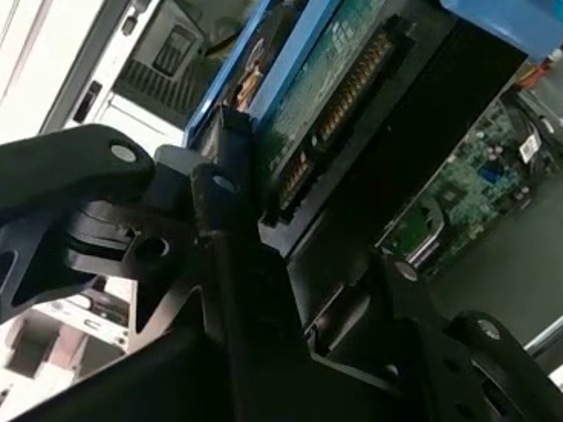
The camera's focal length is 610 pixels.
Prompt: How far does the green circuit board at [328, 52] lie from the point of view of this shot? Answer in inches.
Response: 5.3in

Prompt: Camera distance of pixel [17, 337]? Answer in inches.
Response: 24.0in

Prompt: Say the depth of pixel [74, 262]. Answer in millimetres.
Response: 104mm

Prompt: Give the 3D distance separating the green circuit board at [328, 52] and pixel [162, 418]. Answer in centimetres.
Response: 9.2cm

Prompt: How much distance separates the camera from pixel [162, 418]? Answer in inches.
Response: 2.7in

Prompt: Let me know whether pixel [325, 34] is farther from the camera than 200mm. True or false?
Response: False

